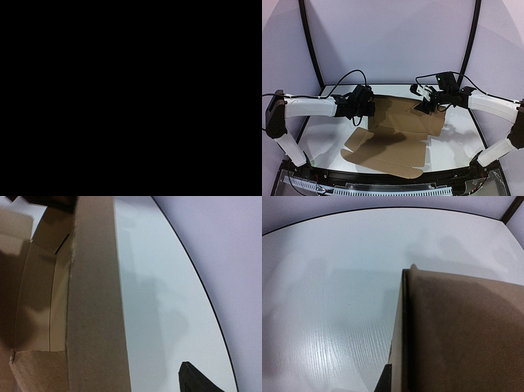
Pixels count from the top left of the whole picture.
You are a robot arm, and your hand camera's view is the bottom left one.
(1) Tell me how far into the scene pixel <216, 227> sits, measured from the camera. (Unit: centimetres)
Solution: 41.7 centimetres
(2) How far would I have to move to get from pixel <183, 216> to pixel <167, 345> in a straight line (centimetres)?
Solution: 47.5 centimetres
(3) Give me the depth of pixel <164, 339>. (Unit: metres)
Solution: 0.337 metres
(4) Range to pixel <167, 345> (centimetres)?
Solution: 33.5 centimetres
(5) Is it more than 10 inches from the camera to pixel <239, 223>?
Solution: yes
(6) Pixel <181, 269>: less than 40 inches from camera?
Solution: yes
